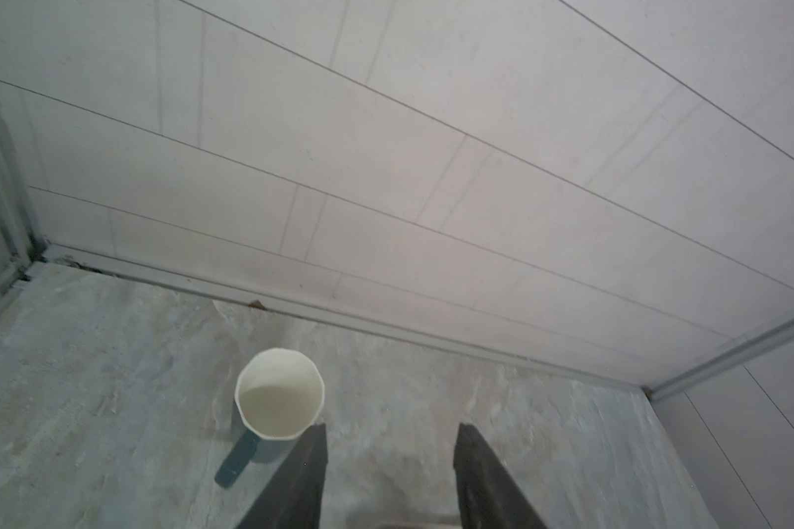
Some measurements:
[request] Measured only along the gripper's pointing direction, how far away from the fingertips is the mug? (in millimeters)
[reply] 201 mm.
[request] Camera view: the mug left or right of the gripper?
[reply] Left.
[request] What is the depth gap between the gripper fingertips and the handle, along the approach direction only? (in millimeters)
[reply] 124 mm.
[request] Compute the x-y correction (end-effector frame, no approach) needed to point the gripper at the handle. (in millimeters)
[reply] 124 mm left and 185 mm down.
